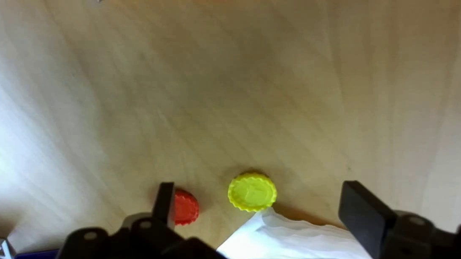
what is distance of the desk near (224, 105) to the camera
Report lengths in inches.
About 6.9in.
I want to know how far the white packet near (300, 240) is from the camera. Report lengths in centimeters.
About 20.9cm.
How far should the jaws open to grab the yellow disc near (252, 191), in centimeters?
About 3.2cm.
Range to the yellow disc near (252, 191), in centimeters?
About 20.7cm.
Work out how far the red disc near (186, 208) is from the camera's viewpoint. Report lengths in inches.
About 8.8in.
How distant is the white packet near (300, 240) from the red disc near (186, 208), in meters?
About 0.082m.
